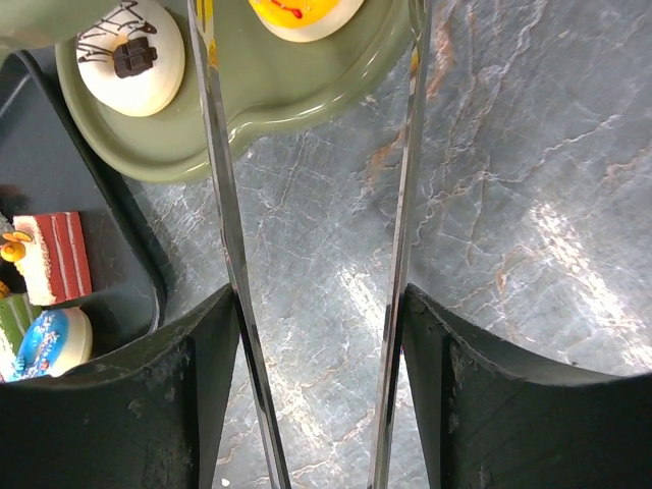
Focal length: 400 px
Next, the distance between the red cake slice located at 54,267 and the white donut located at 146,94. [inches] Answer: 6 in
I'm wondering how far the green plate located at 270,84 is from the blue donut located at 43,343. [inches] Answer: 10 in
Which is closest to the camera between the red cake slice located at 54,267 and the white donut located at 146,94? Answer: the white donut
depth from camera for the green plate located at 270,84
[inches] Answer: 9 in
